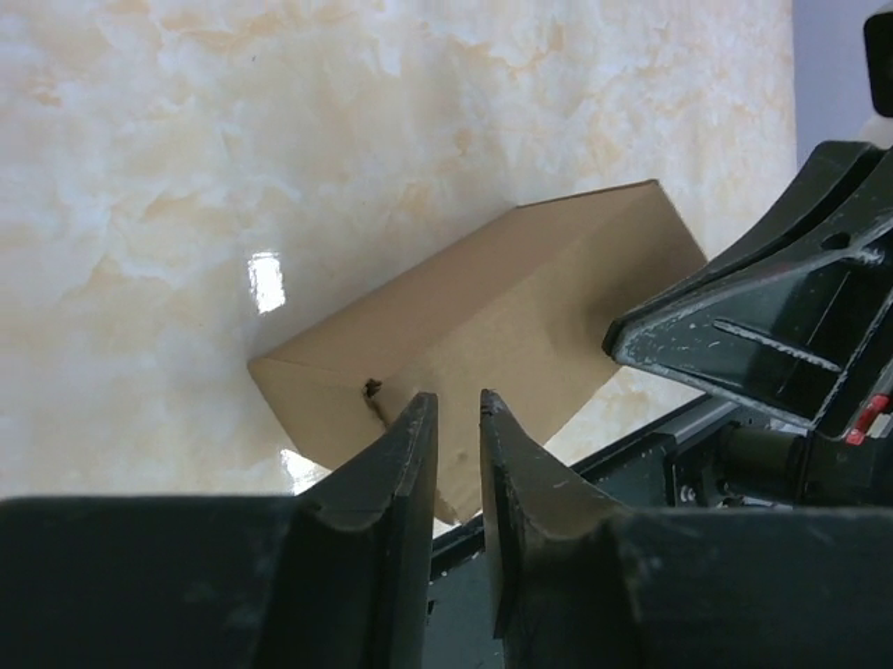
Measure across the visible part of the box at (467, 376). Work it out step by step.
Real size ≈ 19.9 cm
Edge pixels: (320, 463), (695, 243)
Size in the image = √((695 - 320)² + (463 - 243)²) = 435 px
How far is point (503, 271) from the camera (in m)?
0.22
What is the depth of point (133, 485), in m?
0.20
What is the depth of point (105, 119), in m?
0.19
